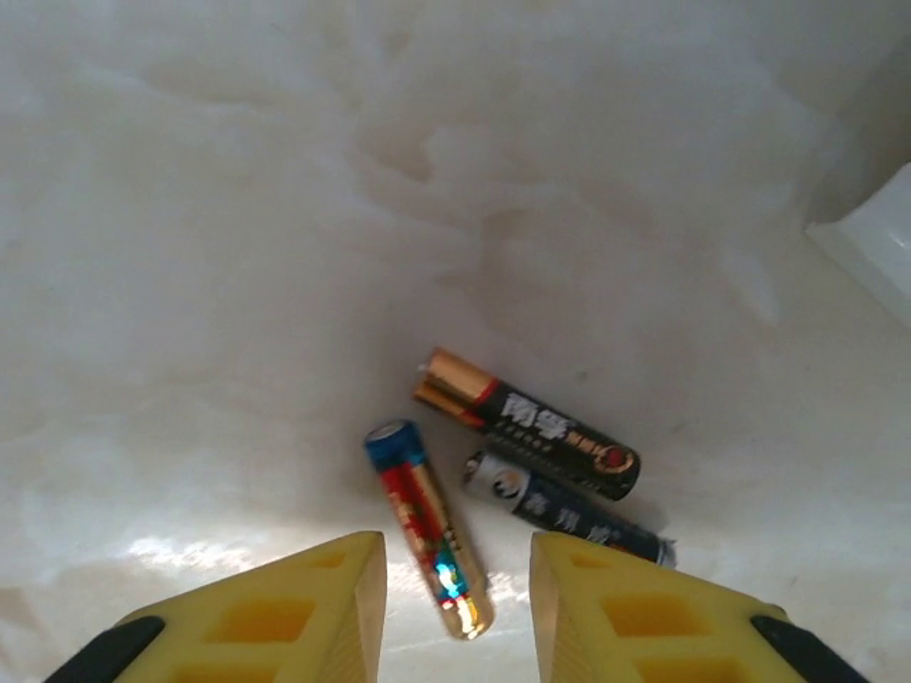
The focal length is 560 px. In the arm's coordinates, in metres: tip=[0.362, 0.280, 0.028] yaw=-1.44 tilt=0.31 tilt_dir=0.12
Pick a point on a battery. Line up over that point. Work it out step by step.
Battery: pixel (561, 447)
Going straight down, the gripper lands at: (458, 536)
Offset right in the image ≈ 0.018 m
Offset up in the image ≈ 0.017 m
Image right, in the arm's axes = (cos(yaw), sin(yaw)) = (cos(-1.44), sin(-1.44)) = (0.130, -0.991)
Image up, in the arm's axes = (-sin(yaw), cos(yaw)) = (0.991, 0.130)
Move = offset right × image right + offset up × image up = 0.018 × (0.130, -0.991) + 0.017 × (0.991, 0.130) = (0.019, -0.016) m
Target = tip + move = (0.362, 0.280) + (0.019, -0.016) = (0.381, 0.264) m
Distance to move = √(0.019² + (-0.016)²) = 0.025 m
Already lined up (within 0.02 m)? 0.025 ≥ 0.02, so no
